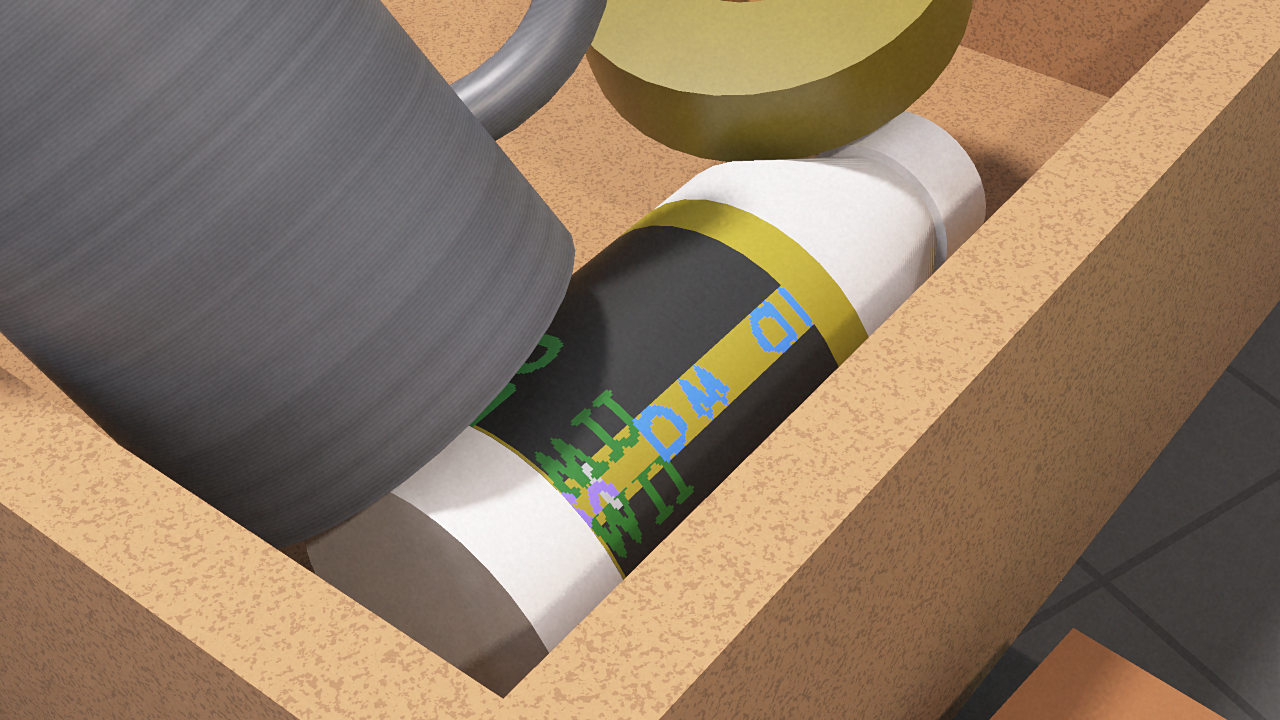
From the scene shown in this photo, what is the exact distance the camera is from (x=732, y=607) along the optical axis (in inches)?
6.94

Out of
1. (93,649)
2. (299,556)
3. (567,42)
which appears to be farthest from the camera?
(299,556)

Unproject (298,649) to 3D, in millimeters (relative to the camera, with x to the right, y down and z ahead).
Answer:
(-35, 30, 175)

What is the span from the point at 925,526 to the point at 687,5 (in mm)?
111

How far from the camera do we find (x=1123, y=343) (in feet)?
0.806

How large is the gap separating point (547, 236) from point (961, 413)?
2.42 inches

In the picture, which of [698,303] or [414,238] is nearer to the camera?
[414,238]

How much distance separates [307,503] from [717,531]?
0.193 feet

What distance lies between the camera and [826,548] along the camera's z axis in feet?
0.603

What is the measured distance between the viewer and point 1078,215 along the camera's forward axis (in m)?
0.222

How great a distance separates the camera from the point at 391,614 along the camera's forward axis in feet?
0.793

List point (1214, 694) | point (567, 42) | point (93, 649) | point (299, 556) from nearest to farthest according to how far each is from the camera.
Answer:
point (93, 649) < point (567, 42) < point (1214, 694) < point (299, 556)

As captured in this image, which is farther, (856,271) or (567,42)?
(856,271)

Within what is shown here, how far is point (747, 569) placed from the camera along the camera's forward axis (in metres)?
0.180

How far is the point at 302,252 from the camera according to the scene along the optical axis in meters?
0.200

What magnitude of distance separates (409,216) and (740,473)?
5.3 cm

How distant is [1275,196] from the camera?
0.933 ft

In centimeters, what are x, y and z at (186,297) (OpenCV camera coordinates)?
(-5.3, -0.7, 19.9)

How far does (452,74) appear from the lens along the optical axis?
0.385 meters

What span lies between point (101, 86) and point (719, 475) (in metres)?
0.098

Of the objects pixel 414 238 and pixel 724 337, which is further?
pixel 724 337

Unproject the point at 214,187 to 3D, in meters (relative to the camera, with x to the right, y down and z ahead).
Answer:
(-0.049, -0.020, 0.195)

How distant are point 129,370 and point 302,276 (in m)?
0.025
